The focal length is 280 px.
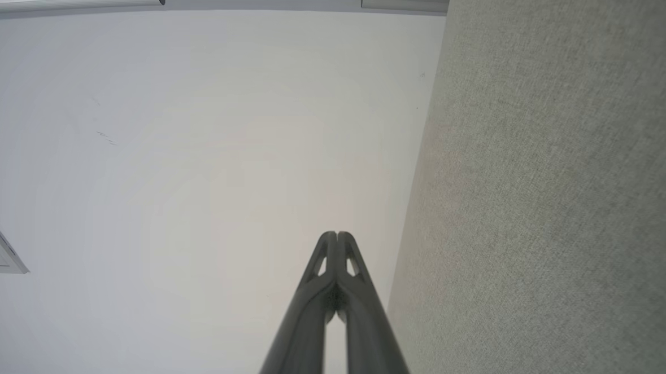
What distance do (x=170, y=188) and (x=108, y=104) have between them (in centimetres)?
20.3

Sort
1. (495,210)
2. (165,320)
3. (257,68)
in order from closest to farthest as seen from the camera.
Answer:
(495,210)
(257,68)
(165,320)

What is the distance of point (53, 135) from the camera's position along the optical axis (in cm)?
55.9

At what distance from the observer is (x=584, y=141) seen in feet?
0.459

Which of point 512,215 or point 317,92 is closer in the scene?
point 512,215

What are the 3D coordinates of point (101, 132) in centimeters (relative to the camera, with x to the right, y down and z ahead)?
(-47.8, -11.3, 56.4)

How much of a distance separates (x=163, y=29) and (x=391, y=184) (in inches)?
21.72

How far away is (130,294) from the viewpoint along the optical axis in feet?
2.541

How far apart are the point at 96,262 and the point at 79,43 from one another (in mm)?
541

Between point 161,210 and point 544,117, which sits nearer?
point 544,117

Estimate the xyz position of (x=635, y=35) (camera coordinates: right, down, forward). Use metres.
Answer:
(0.133, -0.067, 0.115)

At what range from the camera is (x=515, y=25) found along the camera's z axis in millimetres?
195

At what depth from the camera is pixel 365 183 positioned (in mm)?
666

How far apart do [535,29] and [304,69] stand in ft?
1.429

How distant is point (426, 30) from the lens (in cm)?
52.5

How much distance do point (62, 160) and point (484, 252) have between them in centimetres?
80.4

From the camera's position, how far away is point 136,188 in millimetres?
628

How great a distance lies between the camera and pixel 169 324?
0.840m

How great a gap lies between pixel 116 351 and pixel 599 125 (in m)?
1.256

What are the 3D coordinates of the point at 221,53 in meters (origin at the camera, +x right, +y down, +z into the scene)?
(-0.209, -0.250, 0.521)

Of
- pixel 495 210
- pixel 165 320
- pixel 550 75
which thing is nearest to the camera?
pixel 550 75

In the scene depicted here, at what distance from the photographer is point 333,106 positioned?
58.2 cm

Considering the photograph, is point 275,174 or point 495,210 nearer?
point 495,210
